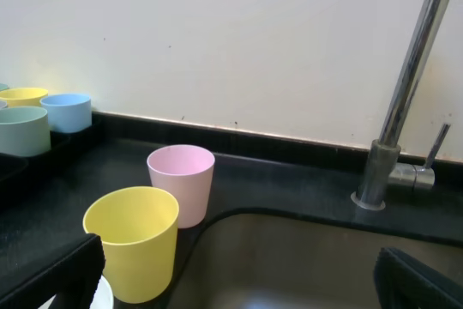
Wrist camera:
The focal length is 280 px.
Prompt: Pulling the faucet toward the side edge of the photo it's farthest from: left or right?
Response: left

Prompt: Once the image is turned upside down by a half-turn rotation, is the faucet on the left or right of the yellow cup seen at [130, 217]?
Response: left

Prompt: If this photo were flipped vertically, would the yellow cup appear on the right or left side of the gripper?
Response: left

